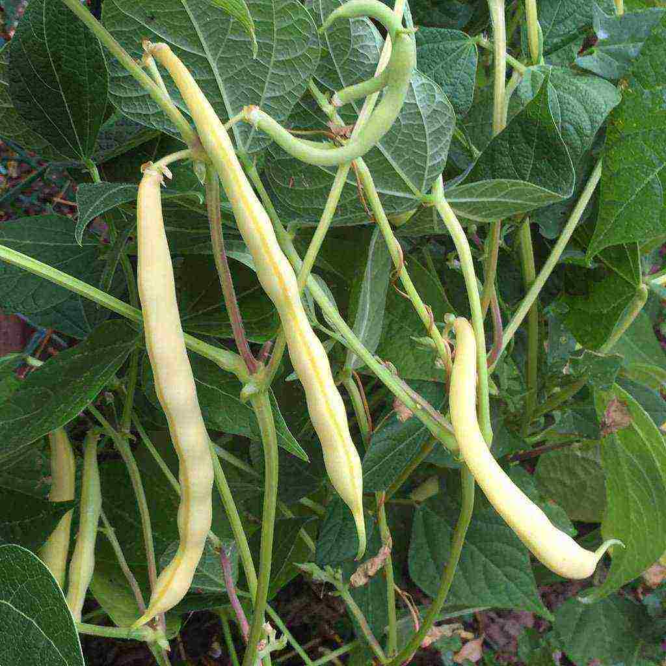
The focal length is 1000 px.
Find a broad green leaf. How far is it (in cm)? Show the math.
Location: (385, 160)
Edges: (275, 198), (454, 121)
Size in the image = √((454 - 275)² + (198 - 121)²) = 195 px
Actual size ≈ 6.2 cm
Distance = focal length · actual size / size in the image = 1000 · 6.2 / 195 = 31.8 cm
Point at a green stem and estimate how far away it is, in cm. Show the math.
Location: (350, 335)
Edges: (244, 162), (451, 449)
Size in the image = √((451 - 244)² + (449 - 162)²) = 354 px
Actual size ≈ 10.7 cm
Distance = focal length · actual size / size in the image = 1000 · 10.7 / 354 = 30.2 cm
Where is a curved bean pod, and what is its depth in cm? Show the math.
Location: (279, 294)
Edges: (168, 47), (363, 550)
Size in the image = √((363 - 168)² + (550 - 47)²) = 539 px
Actual size ≈ 14.1 cm
Distance = focal length · actual size / size in the image = 1000 · 14.1 / 539 = 26.2 cm
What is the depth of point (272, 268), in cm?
25.8
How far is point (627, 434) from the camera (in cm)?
40.9
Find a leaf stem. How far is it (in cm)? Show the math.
Location: (224, 268)
Edges: (205, 166), (250, 373)
Size in the image = √((250 - 205)² + (373 - 166)²) = 212 px
Actual size ≈ 6.0 cm
Distance = focal length · actual size / size in the image = 1000 · 6.0 / 212 = 28.3 cm
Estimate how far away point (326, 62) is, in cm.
31.5
